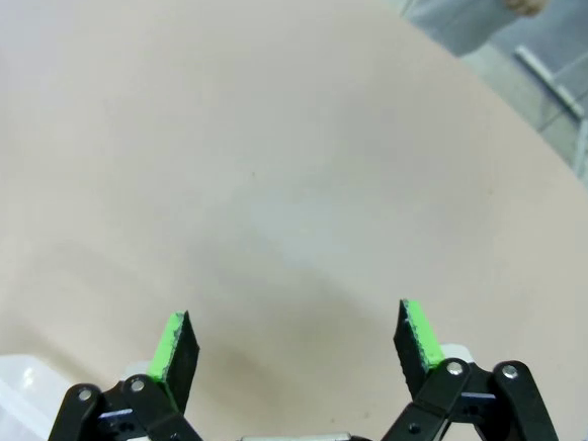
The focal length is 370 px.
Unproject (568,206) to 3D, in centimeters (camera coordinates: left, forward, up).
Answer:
(-28.3, 30.7, 1.6)

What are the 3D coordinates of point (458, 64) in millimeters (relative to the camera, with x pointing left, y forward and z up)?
(-158, 307, 150)

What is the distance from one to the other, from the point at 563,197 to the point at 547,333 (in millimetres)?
137

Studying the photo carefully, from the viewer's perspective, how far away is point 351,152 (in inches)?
10.93

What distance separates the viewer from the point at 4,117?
241 millimetres

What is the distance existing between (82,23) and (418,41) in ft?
1.01

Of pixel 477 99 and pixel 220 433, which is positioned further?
pixel 477 99

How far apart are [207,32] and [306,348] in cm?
26.2

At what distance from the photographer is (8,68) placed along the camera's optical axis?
24.6 centimetres

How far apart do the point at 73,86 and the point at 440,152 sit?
0.31 m

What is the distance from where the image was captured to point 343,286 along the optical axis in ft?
0.86

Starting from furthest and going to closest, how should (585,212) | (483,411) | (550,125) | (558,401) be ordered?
(550,125)
(585,212)
(558,401)
(483,411)

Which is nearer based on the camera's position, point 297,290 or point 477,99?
point 297,290

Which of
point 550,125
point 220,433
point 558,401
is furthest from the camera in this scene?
point 550,125

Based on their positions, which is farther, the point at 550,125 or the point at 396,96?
the point at 550,125

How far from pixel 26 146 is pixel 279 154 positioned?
0.21 metres

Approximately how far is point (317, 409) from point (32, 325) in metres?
0.23

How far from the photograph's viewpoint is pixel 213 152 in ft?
0.86

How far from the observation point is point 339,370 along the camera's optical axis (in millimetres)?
254

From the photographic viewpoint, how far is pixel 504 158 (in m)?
0.30

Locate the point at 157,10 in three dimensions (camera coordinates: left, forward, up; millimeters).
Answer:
(118, 272, 185)

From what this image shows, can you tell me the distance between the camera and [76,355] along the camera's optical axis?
22.8 centimetres

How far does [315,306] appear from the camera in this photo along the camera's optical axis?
258 millimetres
